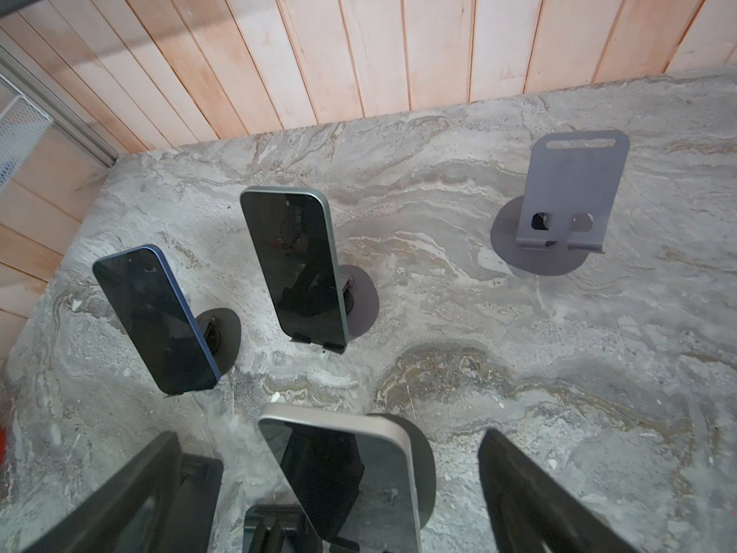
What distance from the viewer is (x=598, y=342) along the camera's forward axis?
27.7 cm

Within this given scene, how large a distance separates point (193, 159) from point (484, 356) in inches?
21.13

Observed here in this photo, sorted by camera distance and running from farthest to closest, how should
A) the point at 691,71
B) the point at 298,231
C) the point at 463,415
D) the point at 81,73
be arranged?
the point at 81,73 → the point at 691,71 → the point at 463,415 → the point at 298,231

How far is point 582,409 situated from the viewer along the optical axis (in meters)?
0.26

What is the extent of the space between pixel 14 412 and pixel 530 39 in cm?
79.1

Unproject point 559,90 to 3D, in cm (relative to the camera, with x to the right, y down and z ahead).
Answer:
(22.3, -20.6, 39.4)

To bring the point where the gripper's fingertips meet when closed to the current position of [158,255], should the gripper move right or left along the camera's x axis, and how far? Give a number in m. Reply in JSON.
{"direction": "left", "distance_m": 0.170}

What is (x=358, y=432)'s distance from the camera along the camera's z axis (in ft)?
0.42

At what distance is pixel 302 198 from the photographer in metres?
0.20

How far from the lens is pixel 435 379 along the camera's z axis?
289 millimetres

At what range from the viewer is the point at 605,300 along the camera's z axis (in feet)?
0.95

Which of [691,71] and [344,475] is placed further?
[691,71]

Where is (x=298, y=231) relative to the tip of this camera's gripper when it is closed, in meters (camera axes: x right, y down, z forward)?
(-0.041, -0.080, 0.122)

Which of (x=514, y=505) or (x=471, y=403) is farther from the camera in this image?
(x=471, y=403)

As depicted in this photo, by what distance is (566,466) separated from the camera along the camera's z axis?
0.25 m

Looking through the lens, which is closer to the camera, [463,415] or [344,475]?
[344,475]

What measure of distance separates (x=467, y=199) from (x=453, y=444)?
0.23 meters

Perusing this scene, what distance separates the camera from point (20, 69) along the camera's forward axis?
1.436 feet

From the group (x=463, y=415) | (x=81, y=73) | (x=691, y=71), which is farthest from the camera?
(x=81, y=73)

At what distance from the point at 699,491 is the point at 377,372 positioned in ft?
0.73

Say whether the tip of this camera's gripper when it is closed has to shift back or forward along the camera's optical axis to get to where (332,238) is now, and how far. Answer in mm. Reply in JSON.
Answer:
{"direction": "forward", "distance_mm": 120}

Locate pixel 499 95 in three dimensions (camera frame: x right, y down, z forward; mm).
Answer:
(163, -215, 415)

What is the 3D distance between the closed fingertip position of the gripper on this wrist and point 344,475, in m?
0.07

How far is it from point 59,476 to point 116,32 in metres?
0.56

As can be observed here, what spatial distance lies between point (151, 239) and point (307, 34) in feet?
1.18

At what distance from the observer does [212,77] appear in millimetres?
443

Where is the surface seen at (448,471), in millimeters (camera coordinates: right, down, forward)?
(62, 145, 259)
